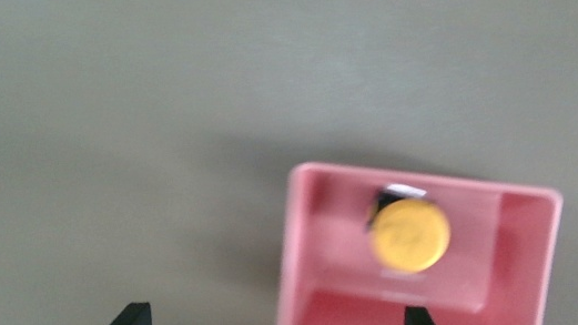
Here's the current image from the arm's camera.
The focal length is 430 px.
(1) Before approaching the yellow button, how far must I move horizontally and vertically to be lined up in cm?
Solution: 6.3 centimeters to the right, 1.3 centimeters up
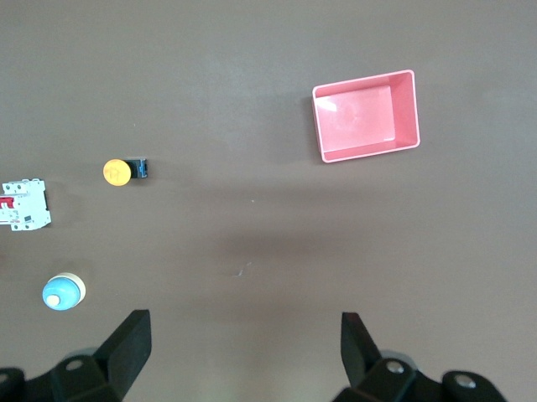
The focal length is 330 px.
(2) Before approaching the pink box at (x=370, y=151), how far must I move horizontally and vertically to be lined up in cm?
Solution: 16.8 centimeters to the right, 9.9 centimeters up
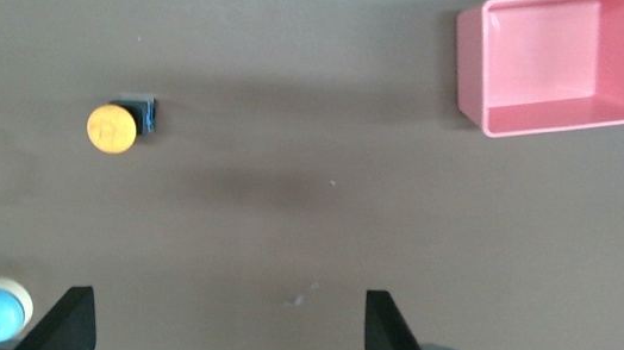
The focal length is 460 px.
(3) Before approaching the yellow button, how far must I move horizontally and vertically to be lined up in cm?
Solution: 10.8 centimeters to the left, 4.0 centimeters up
